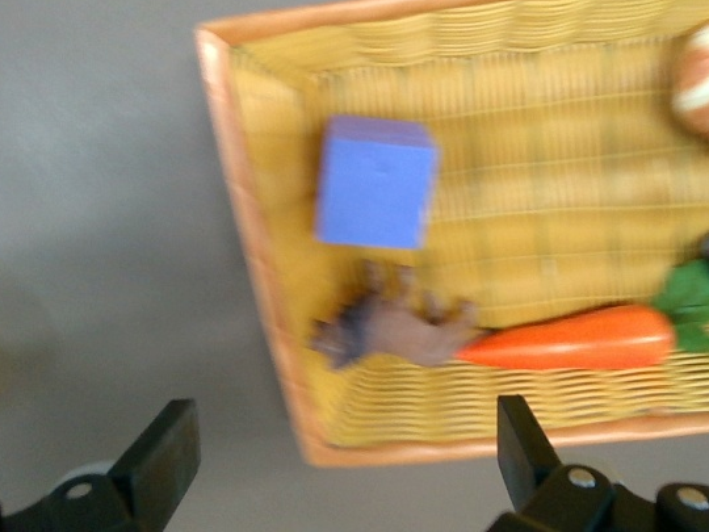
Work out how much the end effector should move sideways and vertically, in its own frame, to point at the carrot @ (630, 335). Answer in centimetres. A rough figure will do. To line the gripper up with the carrot @ (630, 335) in its own frame, it should move 18 cm right and 4 cm down.
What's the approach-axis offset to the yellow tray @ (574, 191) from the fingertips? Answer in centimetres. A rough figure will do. The remaining forward travel before the fingers are even with the yellow tray @ (574, 191) is 19 cm.
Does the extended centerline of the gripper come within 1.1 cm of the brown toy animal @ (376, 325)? no
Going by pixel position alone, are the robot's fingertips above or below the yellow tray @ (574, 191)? The robot's fingertips appear below the yellow tray @ (574, 191) in the picture.
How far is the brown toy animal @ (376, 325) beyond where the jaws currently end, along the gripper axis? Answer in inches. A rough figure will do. In the gripper's forward direction, the gap from the tips to the brown toy animal @ (376, 325) measures 6 in.
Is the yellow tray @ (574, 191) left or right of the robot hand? To center on the yellow tray @ (574, 191), the arm must translate right.
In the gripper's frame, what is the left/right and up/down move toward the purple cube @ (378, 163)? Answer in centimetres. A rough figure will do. To line the gripper up with the purple cube @ (378, 163) in its own frame, it should move 1 cm right and 8 cm up.
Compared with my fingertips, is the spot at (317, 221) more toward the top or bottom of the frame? The spot at (317, 221) is closer to the top edge than the fingertips.
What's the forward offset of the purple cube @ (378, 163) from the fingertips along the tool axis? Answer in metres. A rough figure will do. The purple cube @ (378, 163) lies ahead of the gripper tips, along the gripper axis, by 0.12 m.
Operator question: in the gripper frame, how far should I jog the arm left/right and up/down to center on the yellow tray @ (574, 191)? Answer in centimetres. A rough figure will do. The sideways and vertical offset from the gripper's axis to the yellow tray @ (574, 191) is 14 cm right and 6 cm up.
